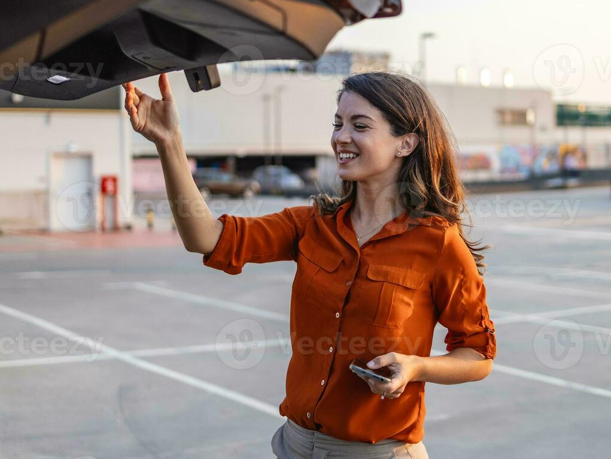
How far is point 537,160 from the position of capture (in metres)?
77.1

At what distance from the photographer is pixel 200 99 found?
2669 inches

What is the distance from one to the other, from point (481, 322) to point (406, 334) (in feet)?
0.79

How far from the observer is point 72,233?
26.2m

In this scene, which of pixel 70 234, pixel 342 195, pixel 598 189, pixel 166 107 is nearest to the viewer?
pixel 166 107

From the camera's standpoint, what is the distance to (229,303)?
12.8m

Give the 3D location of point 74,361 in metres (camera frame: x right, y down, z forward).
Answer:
(-2.47, 1.41, 8.78)

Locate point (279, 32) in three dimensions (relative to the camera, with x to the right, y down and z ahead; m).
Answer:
(-0.06, -0.42, 1.78)

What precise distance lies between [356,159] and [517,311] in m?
10.4

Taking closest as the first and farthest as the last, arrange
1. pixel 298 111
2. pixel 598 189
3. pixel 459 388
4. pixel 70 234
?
pixel 459 388 < pixel 70 234 < pixel 598 189 < pixel 298 111

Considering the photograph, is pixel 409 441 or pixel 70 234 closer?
pixel 409 441

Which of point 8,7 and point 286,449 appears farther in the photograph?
point 286,449

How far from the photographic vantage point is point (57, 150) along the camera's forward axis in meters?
26.1

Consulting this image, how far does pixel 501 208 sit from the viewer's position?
38.7 metres

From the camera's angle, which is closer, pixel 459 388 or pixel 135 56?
pixel 135 56

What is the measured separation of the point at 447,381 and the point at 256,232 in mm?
786

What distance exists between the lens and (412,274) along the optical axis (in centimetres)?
256

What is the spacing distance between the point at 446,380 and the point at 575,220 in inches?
1203

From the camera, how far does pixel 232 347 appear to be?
960cm

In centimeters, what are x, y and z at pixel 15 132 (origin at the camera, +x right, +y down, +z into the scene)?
(-894, -300, 2532)

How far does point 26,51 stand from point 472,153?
239ft

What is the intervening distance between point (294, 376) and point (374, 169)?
706 mm

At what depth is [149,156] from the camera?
66579 mm
